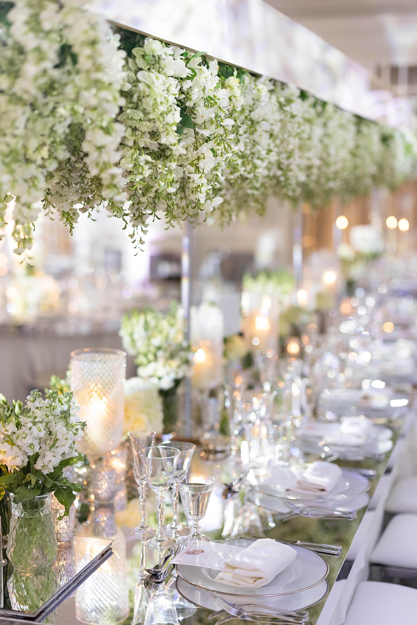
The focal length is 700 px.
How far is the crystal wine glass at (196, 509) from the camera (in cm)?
152.9
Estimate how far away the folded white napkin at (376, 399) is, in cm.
304.9
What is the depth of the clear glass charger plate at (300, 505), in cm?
185.5
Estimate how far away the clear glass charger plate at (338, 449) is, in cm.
232.0
